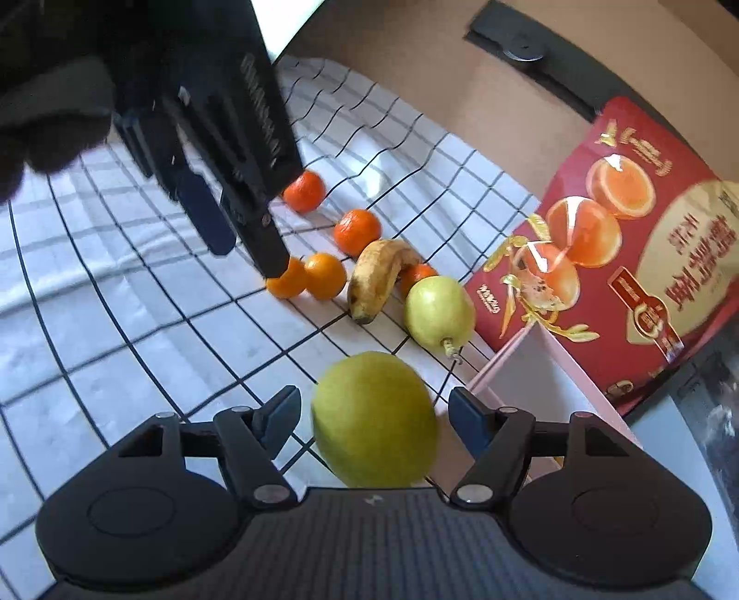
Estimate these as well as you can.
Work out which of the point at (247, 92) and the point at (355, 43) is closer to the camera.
That would be the point at (247, 92).
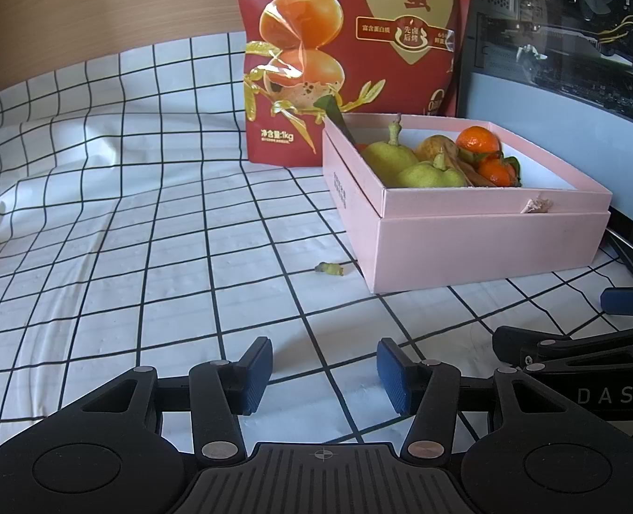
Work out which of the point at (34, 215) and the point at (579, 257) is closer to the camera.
That would be the point at (579, 257).
